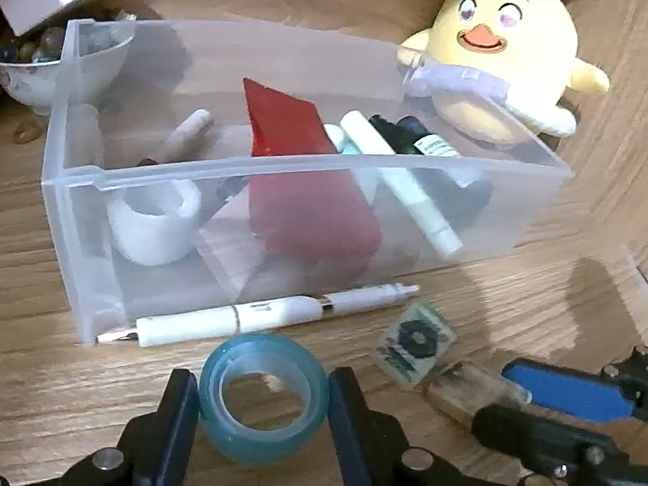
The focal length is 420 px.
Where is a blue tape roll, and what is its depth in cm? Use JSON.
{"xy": [258, 352], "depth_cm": 12.7}
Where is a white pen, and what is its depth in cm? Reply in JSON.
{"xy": [292, 309], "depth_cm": 16.9}
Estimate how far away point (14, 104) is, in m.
0.258
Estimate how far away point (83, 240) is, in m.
0.111
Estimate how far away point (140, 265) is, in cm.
13.1
